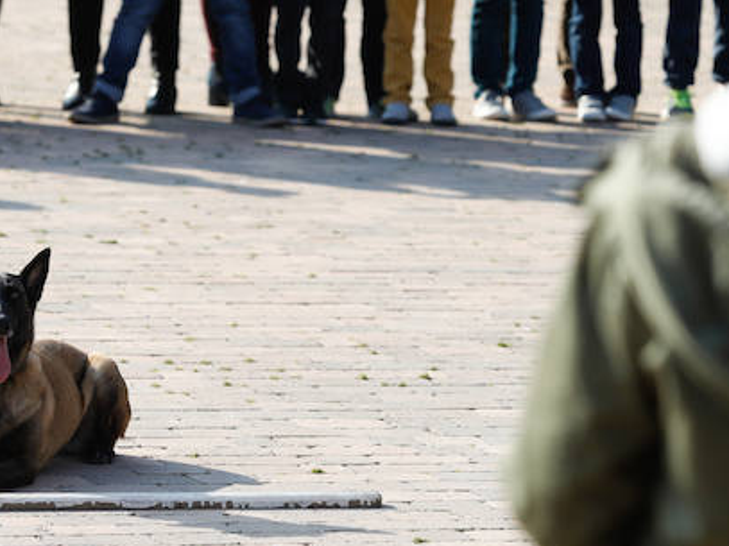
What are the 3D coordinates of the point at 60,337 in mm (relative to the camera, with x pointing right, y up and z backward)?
(-1198, -254, -9711)

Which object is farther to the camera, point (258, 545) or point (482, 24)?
point (482, 24)

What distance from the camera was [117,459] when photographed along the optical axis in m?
8.14

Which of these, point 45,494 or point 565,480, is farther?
point 45,494

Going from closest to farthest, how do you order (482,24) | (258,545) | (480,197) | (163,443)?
1. (258,545)
2. (163,443)
3. (480,197)
4. (482,24)

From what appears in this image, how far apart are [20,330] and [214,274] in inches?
133

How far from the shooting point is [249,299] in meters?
10.6

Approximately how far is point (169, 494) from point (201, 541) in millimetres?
440

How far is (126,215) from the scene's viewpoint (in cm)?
1232

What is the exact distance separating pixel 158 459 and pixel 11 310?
32.3 inches

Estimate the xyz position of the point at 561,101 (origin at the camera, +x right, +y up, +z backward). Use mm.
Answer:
(1336, 1166, -16753)

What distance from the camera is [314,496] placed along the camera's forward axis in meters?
7.41

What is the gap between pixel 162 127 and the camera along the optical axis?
49.7 ft

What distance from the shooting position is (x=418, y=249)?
11.7 metres

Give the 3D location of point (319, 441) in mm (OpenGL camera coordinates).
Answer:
(-150, -565, -8269)

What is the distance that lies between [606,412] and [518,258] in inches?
363

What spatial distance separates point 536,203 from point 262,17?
3186mm

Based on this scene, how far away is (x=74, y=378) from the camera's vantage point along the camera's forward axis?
26.5 ft

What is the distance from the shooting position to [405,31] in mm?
15288

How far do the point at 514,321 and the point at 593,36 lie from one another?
5867 millimetres

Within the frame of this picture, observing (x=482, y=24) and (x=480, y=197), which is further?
(x=482, y=24)

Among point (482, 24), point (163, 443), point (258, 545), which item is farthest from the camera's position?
point (482, 24)

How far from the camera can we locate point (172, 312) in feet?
33.7
